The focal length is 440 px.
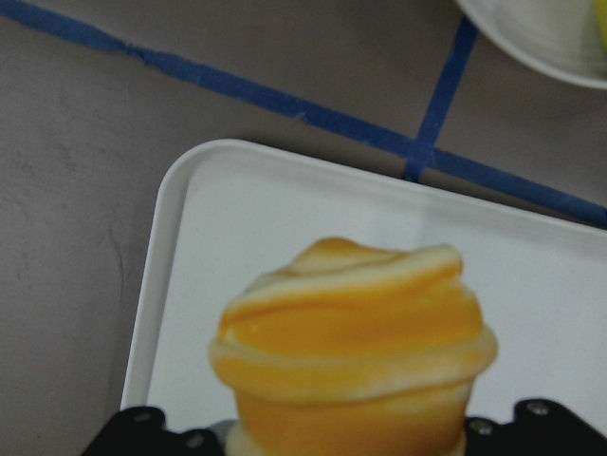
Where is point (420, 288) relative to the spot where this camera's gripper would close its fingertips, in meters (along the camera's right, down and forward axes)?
(0.033, -0.035, 0.011)

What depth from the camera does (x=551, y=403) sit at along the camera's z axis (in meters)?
0.113

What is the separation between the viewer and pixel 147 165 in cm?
21.3

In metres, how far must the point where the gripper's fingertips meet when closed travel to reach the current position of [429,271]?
0.066

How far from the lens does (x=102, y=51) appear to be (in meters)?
0.200

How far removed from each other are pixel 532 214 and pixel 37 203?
0.242 metres

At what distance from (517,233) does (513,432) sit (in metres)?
0.137

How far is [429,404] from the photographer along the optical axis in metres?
0.120

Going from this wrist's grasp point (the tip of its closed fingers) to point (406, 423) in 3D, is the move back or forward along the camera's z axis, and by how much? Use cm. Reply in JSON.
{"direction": "back", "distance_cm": 4.7}

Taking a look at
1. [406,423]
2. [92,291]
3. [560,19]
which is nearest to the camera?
[406,423]

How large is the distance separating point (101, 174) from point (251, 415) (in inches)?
5.82

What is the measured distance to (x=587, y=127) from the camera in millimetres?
216

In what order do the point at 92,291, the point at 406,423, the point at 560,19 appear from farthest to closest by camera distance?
the point at 92,291 → the point at 560,19 → the point at 406,423

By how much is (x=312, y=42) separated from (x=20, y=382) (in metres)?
0.232

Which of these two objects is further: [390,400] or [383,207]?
[383,207]

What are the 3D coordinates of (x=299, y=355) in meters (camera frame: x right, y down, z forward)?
(-0.002, 0.038, 0.132)

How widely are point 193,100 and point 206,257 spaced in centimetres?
7.6

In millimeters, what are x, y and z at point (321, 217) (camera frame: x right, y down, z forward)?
(9, -6, 218)

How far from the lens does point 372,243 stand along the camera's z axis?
222 mm

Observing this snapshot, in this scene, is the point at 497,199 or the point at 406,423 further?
the point at 497,199

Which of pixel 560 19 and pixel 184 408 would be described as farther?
pixel 184 408

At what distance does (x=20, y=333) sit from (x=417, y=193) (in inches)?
8.51

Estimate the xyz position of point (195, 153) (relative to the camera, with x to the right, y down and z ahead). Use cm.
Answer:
(-4.9, -3.4, 19.9)

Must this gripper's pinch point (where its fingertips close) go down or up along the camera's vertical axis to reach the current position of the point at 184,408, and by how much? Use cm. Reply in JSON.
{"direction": "down", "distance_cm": 3.9}

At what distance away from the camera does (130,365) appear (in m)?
0.219

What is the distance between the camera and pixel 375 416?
0.114 meters

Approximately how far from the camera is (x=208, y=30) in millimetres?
200
